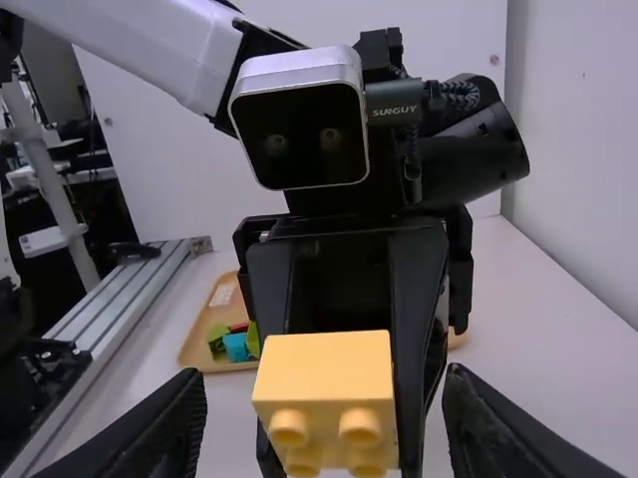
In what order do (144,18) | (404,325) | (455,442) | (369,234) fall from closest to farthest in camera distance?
(455,442)
(404,325)
(369,234)
(144,18)

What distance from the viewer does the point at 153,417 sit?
0.224 ft

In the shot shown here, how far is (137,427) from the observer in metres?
0.065

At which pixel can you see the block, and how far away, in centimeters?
[324,368], 9.1 centimeters

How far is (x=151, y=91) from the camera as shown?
2.434 feet

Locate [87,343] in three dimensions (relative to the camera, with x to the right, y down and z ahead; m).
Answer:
(-0.333, 0.143, 0.554)

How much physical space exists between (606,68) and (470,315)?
367mm

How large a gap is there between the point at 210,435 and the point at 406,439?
37.7cm

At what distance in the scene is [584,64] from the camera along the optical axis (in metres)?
0.541

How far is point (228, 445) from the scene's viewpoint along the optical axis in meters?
0.397

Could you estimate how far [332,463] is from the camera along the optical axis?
0.316 ft

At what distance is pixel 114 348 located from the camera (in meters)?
0.559

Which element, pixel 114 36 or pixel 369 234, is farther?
pixel 114 36

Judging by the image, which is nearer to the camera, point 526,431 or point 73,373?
point 526,431

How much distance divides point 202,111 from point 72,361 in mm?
440

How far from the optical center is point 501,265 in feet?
2.115

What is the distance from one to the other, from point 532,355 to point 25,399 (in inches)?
22.07

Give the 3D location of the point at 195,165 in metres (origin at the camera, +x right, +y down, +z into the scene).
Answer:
(-0.255, -0.160, 0.801)
